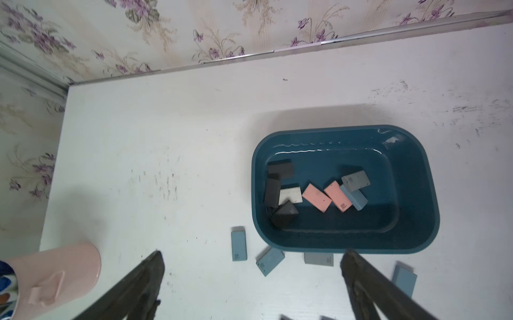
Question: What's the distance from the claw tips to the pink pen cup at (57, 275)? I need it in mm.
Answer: The fingertips are 370 mm from the pink pen cup at (57, 275).

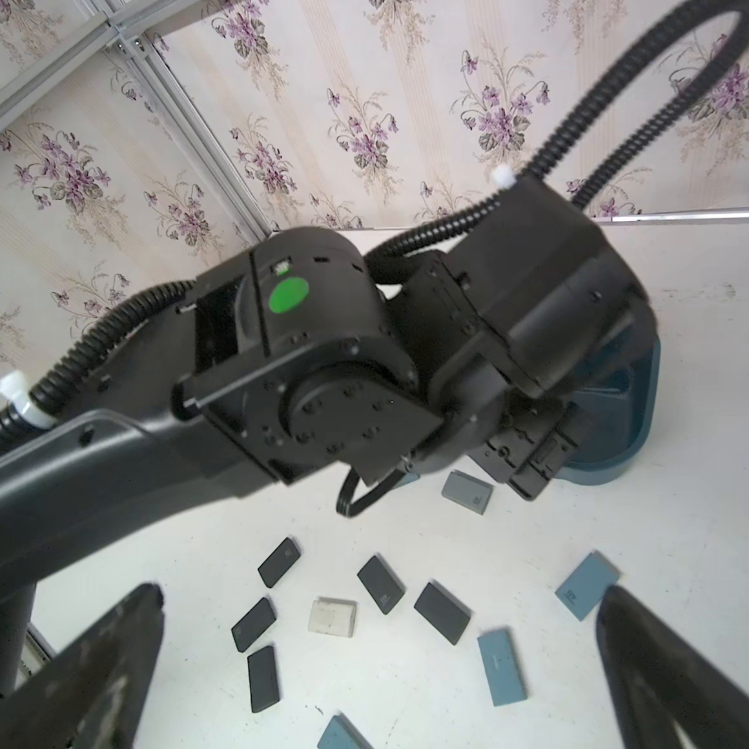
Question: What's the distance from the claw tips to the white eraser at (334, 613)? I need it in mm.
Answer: The fingertips are 370 mm from the white eraser at (334, 613).

